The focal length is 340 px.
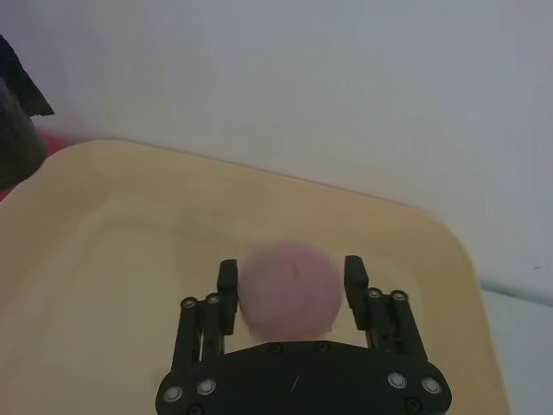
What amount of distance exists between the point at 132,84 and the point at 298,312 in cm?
22.0

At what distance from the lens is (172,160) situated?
0.29 m

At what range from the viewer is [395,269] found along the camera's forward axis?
32.1 centimetres

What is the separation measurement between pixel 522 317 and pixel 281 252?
343mm

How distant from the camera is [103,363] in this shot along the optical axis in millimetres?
254

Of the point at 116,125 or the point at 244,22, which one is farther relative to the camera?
the point at 116,125

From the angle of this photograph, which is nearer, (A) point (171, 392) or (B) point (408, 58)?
(A) point (171, 392)

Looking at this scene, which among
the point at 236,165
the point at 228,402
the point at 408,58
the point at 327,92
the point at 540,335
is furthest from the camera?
the point at 540,335

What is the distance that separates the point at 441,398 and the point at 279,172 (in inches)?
8.76

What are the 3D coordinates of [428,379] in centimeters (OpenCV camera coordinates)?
(4.5, 5.2, 10.2)

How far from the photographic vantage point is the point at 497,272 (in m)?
0.36

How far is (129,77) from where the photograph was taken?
260 millimetres

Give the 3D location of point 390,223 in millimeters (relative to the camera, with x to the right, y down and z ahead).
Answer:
(99, 14, 298)

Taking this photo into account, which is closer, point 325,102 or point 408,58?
point 408,58

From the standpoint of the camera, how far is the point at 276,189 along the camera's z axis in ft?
0.98

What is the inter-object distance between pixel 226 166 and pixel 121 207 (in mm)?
122

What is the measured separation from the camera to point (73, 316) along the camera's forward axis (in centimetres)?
26.9

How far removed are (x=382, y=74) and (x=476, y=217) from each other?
166 mm

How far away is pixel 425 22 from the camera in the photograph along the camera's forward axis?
0.607ft

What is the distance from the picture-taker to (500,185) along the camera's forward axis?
264 millimetres

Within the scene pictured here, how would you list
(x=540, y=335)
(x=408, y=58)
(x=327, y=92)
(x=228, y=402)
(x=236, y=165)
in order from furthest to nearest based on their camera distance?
(x=540, y=335), (x=236, y=165), (x=327, y=92), (x=408, y=58), (x=228, y=402)

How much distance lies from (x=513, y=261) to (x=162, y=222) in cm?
34.9

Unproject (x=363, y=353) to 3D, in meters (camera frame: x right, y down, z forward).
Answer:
(0.028, 0.048, 0.111)
